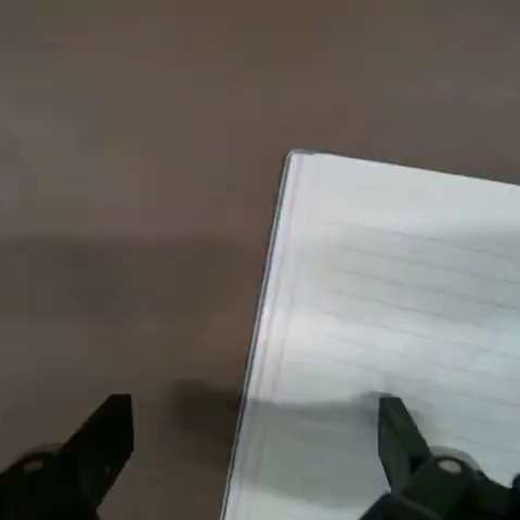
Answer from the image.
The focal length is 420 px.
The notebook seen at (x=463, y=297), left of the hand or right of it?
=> right
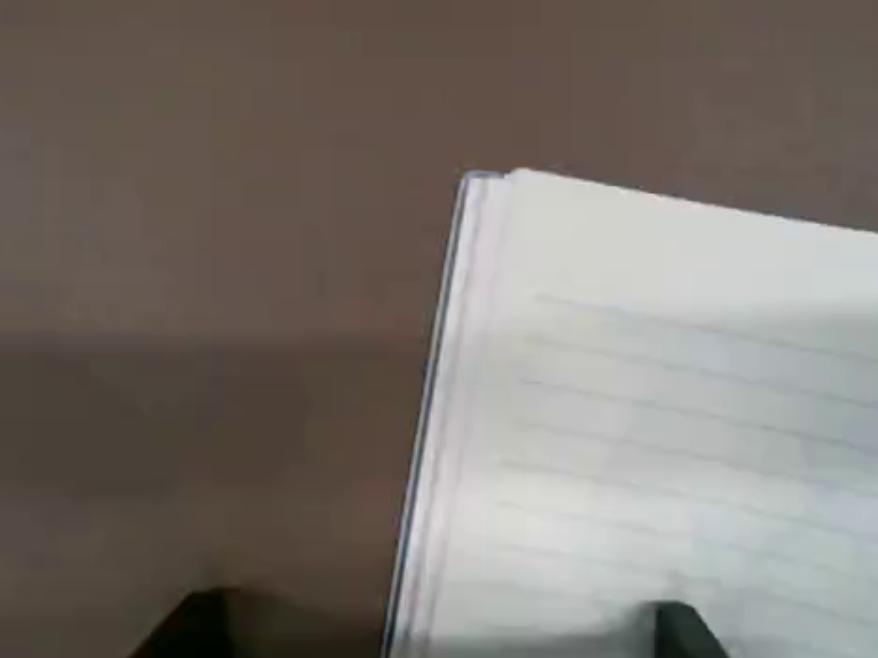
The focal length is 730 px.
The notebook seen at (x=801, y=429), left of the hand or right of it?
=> right
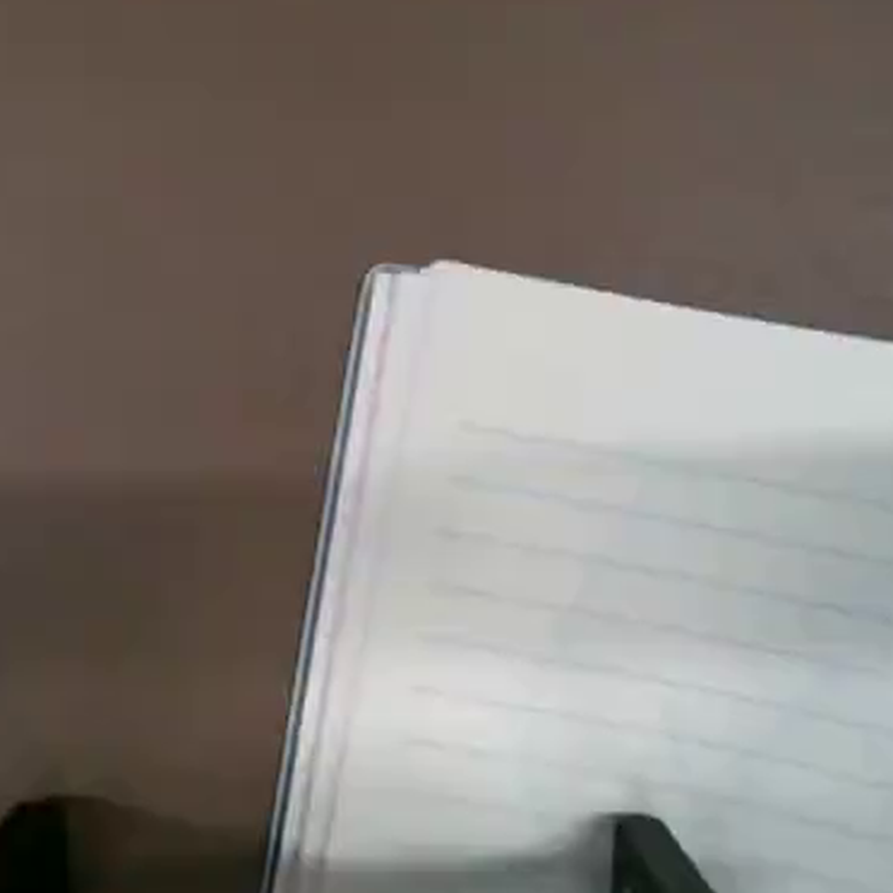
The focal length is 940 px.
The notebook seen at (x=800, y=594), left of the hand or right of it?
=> right
